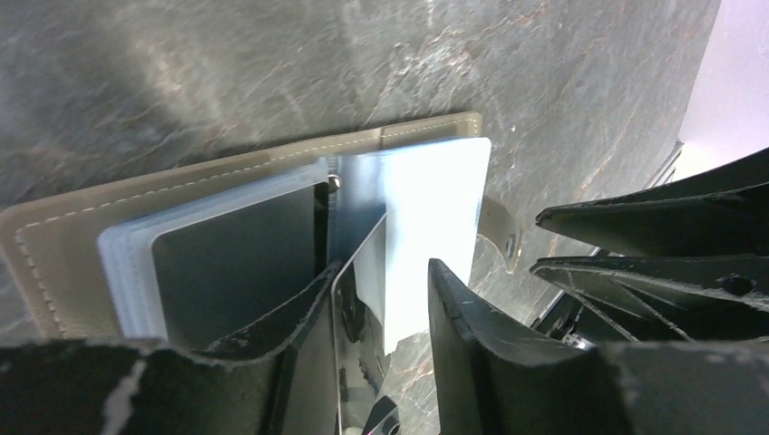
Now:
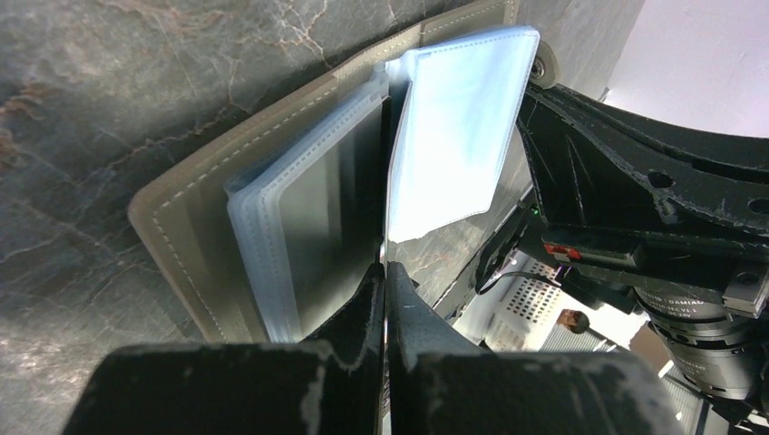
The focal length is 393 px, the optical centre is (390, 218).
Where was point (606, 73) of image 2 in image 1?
[668, 130]
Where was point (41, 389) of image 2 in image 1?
out of view
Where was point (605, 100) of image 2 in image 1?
[677, 158]
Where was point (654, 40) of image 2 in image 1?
[728, 87]
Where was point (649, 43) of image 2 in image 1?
[722, 91]
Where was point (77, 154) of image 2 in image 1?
out of view
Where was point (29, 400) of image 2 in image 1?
out of view
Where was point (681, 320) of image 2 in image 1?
out of view
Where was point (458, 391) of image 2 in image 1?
on the gripper
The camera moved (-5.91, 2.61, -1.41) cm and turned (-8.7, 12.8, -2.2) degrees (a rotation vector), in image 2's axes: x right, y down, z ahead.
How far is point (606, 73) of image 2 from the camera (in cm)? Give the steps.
Match in image 1: (668, 130)
Lens distortion: small
With the camera's turn undone = (668, 130) rotated by (8.7, -12.8, 2.2) degrees = (565, 88)
Parallax in x = 565 - 606 = -41 px
Pixels from centre = 565 - 390 = 175 px
Depth = (focal length * move right - pixels from centre * move ahead) / parallax = (393 * (-5.91) - 175 * (-1.41)) / (-41) = (-2322.63 - (-246.75)) / (-41) = -2075.88 / (-41) = 50.6 cm
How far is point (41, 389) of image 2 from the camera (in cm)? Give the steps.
Match in image 1: out of view, so can't triangulate
Depth ~ 8.4 cm
